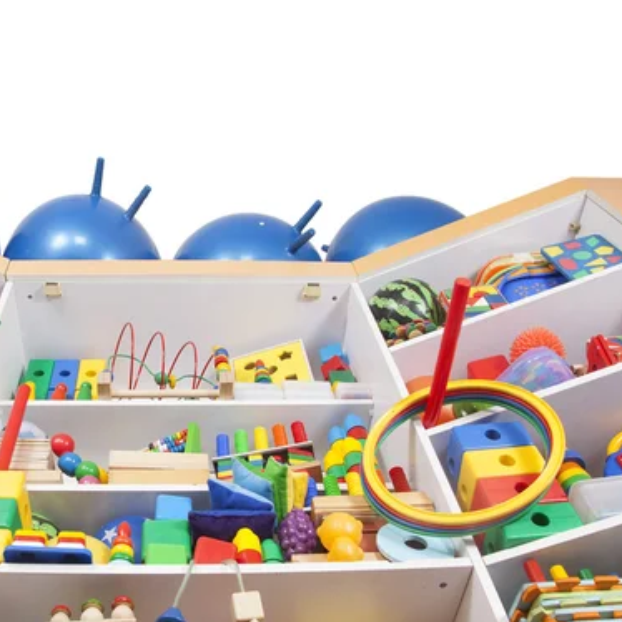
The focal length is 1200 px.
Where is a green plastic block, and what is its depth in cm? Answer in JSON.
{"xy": [533, 528], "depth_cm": 195.2}
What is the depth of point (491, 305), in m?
2.509
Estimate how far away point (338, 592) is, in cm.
194.6
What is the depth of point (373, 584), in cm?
193.7
